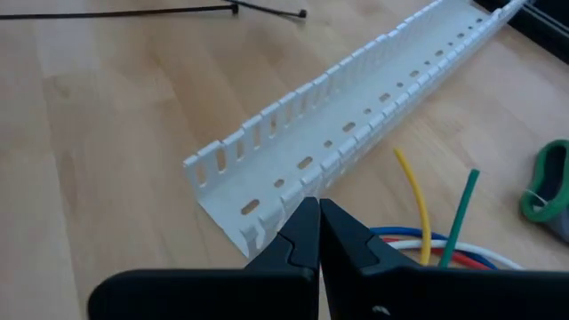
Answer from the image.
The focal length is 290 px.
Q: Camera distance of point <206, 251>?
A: 6.8 inches.
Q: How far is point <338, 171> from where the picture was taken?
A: 7.4 inches.
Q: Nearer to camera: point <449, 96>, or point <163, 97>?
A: Point <163, 97>.
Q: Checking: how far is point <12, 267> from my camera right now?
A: 6.2 inches.
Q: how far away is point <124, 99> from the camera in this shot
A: 9.0 inches.
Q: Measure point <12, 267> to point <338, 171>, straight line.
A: 7.6 inches.
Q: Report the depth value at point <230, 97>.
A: 9.5 inches.
